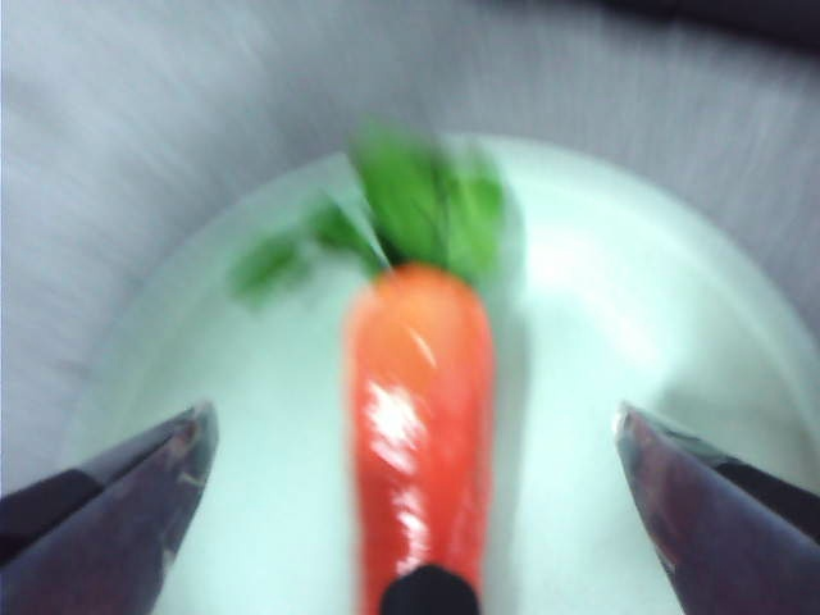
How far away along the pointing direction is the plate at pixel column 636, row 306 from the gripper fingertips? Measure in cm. 4 centimeters forward.
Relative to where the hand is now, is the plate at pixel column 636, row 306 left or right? The plate at pixel column 636, row 306? right.
